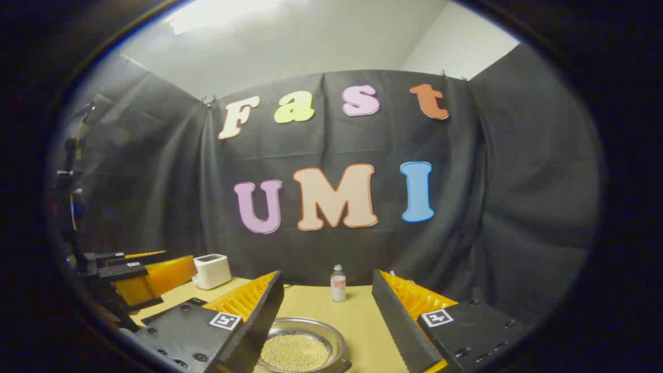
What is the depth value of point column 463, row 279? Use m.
0.712 m from the camera.
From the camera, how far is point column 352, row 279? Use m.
Roughly 0.793 m from the viewpoint.
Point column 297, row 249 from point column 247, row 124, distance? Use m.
I'd say 0.837 m.
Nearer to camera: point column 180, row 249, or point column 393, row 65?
The closer one is point column 180, row 249.
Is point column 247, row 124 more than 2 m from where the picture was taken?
No.
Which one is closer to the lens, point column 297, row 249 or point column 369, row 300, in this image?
Point column 369, row 300 is closer.
